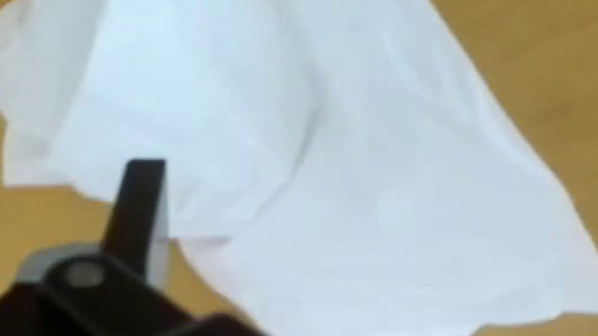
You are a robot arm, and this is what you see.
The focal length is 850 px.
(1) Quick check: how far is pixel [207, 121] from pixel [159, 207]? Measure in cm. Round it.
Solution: That's roughly 10cm.
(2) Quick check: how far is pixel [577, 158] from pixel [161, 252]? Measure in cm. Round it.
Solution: That's roughly 18cm.
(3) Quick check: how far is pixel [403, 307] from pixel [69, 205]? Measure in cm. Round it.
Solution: That's roughly 11cm.
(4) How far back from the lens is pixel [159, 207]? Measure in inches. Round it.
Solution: It's about 5in away.
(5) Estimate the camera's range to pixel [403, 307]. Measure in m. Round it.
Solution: Maybe 0.26m.
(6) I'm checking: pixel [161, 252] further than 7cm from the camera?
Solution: Yes
